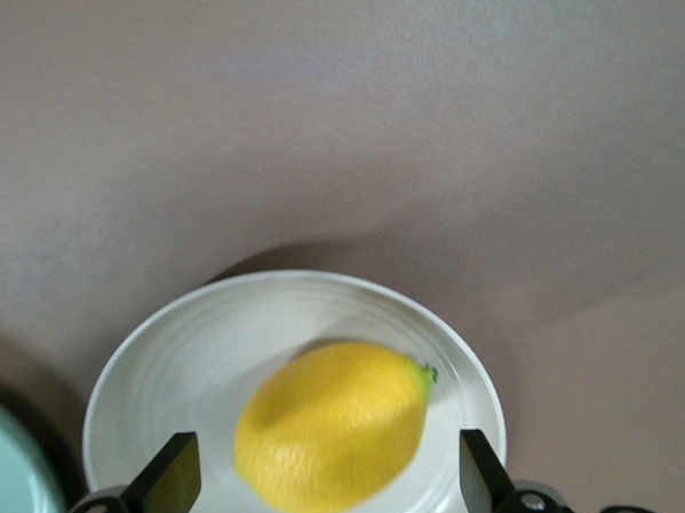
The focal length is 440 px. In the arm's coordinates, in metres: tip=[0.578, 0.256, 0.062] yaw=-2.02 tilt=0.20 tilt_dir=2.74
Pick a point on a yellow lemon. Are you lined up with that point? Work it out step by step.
Yellow lemon: at (335, 429)
Spot straight below the gripper: (331, 423)
Error right in the image: about 0.001 m
Error up in the image: about -0.003 m
Image right, in the arm's axes = (cos(yaw), sin(yaw)) = (cos(-2.02), sin(-2.02)) = (-0.434, -0.901)
Image up, in the arm's axes = (-sin(yaw), cos(yaw)) = (0.901, -0.434)
Move = error right * image right + error up * image up = 0.001 * (-0.434, -0.901) + (-0.003) * (0.901, -0.434) = (-0.003, 0.000) m
Target = tip + move = (0.578, 0.256) + (-0.003, 0.000) = (0.575, 0.256) m
Length of the move = sqrt((-0.003)^2 + 0.000^2) = 0.003 m
Lined up (within 0.02 m)? 0.003 < 0.02, so yes
